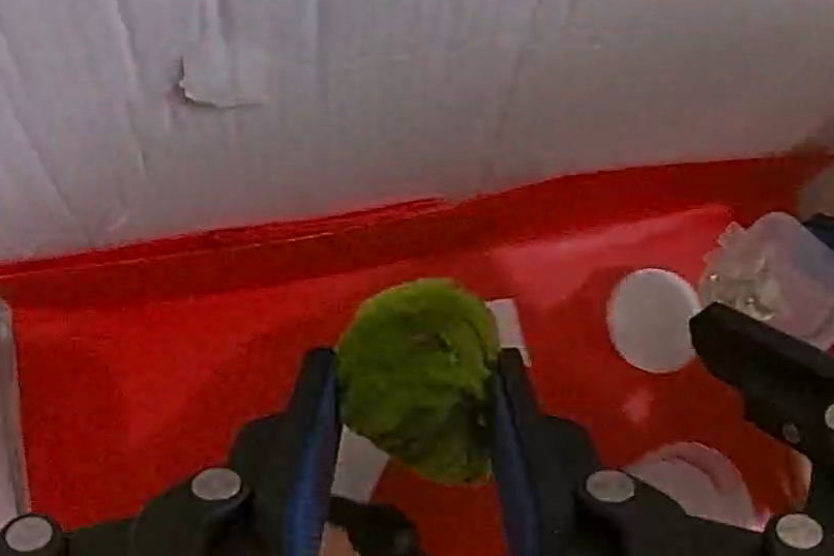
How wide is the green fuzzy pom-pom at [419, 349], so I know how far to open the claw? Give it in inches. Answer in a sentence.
The width across the green fuzzy pom-pom at [419, 349] works out to 1.0 inches.
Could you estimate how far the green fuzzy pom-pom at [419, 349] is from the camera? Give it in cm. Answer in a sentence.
Relative to the camera, the green fuzzy pom-pom at [419, 349] sits at a depth of 10.7 centimetres.
